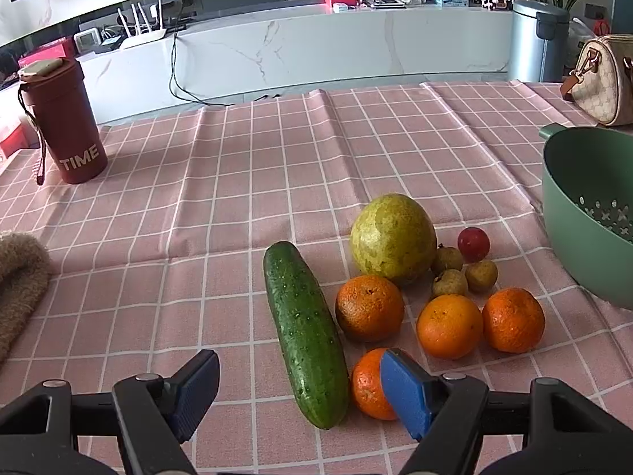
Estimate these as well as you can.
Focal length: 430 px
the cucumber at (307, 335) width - 1.5 inches
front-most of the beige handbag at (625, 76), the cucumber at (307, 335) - the cucumber
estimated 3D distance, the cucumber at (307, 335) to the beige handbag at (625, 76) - 23.4 inches
